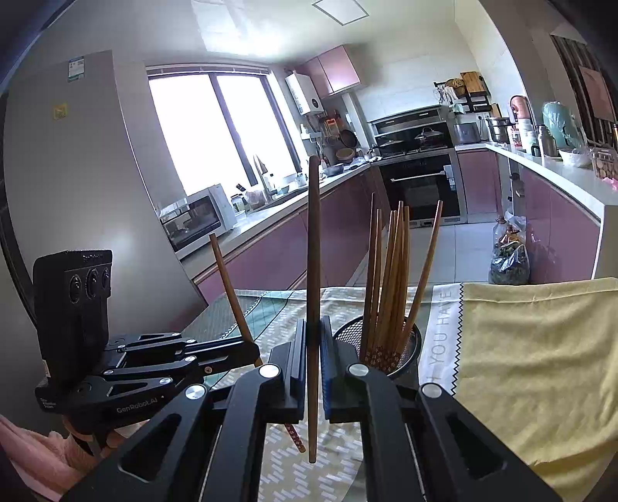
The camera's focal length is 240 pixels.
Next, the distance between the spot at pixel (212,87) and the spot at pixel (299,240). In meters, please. About 1.69 m.
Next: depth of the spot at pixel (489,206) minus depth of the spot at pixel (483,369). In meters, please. About 1.63 m.
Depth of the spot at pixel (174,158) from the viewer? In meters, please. About 1.33 m.
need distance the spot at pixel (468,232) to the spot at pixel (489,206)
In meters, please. About 0.41 m.
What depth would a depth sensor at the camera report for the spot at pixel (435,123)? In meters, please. About 1.98 m.
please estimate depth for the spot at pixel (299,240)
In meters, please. About 1.33 m.
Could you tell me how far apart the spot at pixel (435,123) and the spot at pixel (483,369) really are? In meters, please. About 2.72 m.
